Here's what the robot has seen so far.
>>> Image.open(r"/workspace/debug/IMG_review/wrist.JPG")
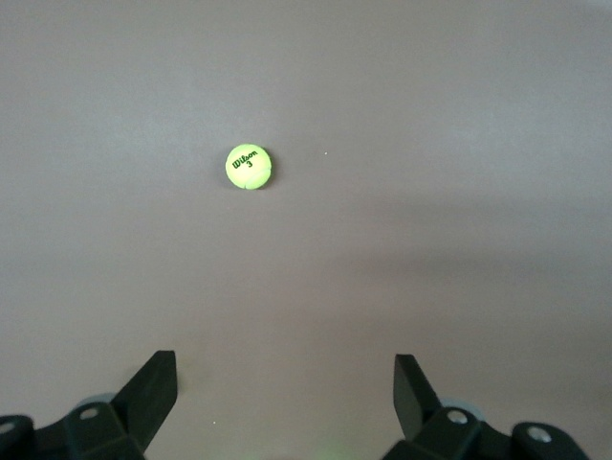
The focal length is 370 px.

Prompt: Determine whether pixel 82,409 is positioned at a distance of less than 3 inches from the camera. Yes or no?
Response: No.

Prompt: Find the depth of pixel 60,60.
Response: Pixel 60,60 sits about 22.6 inches away.

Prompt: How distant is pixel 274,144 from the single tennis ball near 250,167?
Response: That's roughly 3.0 inches.

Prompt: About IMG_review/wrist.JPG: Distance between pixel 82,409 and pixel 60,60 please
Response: The distance is about 25.8 inches.

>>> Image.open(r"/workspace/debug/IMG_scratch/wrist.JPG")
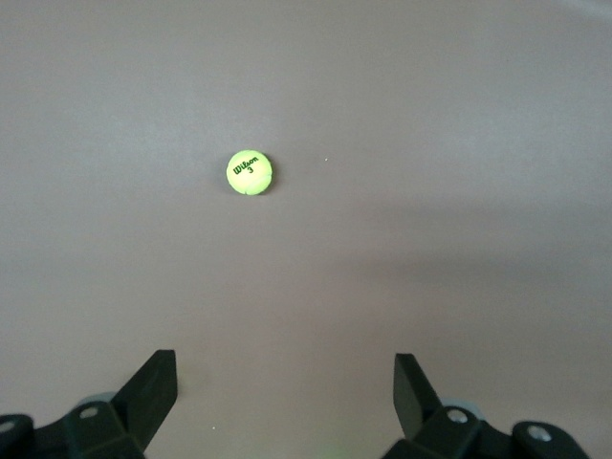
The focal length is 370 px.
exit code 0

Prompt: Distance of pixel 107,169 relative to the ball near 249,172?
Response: Close to 9.9 inches.

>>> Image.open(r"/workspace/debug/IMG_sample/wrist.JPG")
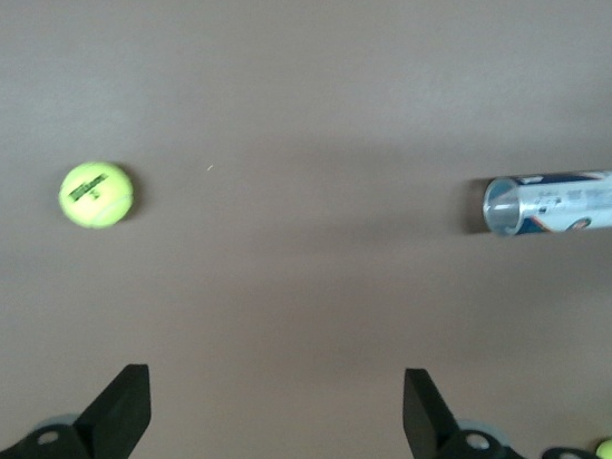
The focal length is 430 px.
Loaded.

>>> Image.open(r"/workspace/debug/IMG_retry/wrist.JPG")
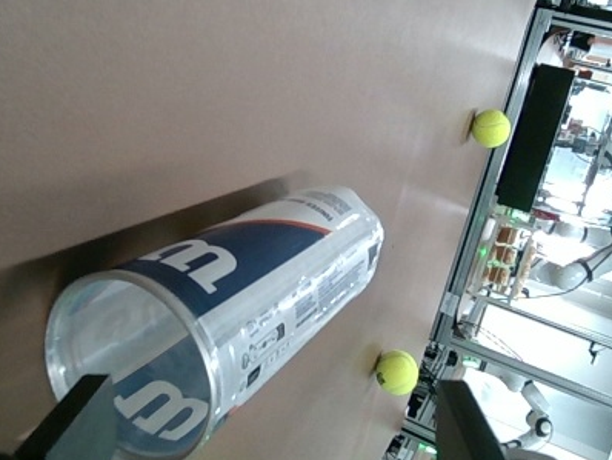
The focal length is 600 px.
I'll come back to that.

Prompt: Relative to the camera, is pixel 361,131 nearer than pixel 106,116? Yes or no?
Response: No.

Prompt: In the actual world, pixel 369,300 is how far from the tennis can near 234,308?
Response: Looks like 21.2 inches.

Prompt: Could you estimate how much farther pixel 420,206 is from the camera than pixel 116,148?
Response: Looks like 24.6 inches.

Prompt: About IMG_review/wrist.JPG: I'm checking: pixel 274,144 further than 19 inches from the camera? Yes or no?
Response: Yes.

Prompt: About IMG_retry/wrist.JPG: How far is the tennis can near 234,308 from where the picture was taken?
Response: Close to 9.0 inches.

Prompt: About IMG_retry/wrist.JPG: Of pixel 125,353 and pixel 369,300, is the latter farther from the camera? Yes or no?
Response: Yes.

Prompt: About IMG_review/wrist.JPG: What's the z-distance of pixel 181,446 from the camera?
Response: I'd estimate 27.6 inches.

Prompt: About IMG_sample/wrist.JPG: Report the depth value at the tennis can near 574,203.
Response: The depth is 20.8 inches.

